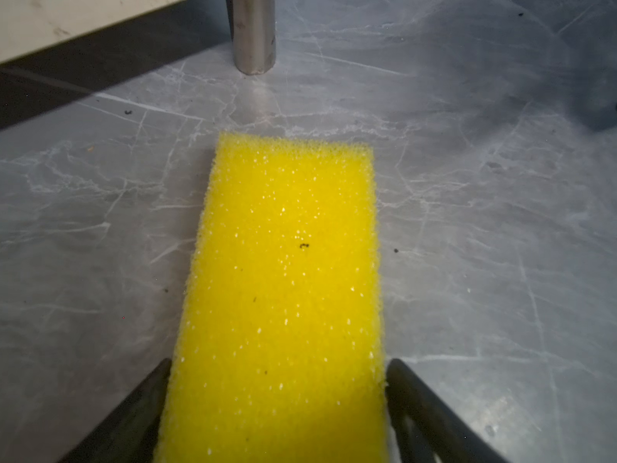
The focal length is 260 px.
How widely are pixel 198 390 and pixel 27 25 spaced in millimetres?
120

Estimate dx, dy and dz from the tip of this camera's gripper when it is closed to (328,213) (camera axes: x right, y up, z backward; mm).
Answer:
(18, 56, -7)

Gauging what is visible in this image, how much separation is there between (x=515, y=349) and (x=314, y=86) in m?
0.154

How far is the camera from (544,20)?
196 mm

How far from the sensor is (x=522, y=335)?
0.118 meters

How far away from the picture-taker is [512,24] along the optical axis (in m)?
0.192

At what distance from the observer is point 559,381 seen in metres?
0.113

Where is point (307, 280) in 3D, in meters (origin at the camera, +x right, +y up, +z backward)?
(-0.001, -0.016, -0.091)

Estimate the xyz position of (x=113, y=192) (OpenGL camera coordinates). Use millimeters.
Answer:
(-95, 18, -117)

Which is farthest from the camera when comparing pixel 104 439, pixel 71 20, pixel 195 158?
pixel 195 158

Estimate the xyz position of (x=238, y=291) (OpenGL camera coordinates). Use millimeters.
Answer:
(-24, -19, -86)

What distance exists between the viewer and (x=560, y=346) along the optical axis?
0.388ft

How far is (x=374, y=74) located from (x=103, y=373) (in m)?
0.196

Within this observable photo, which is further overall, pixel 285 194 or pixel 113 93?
pixel 113 93

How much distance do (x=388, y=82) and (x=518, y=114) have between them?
0.250 ft

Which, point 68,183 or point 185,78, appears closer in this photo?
point 68,183

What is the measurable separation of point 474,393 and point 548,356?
0.117 feet

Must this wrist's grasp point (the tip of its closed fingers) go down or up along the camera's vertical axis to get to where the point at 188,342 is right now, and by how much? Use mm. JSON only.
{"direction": "up", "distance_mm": 17}

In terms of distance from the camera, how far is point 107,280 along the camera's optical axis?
103 millimetres

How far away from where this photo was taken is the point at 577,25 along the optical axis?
19.7 cm

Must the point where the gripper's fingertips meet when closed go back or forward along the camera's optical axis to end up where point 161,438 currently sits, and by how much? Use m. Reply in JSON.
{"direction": "back", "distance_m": 0.023}

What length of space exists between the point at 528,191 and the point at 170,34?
0.223 m

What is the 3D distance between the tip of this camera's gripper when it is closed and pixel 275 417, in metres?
0.019

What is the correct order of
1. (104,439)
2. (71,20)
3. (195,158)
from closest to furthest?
(104,439) → (71,20) → (195,158)

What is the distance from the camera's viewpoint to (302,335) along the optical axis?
3.31 inches

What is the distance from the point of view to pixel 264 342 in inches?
3.21

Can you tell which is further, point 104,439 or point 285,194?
point 285,194
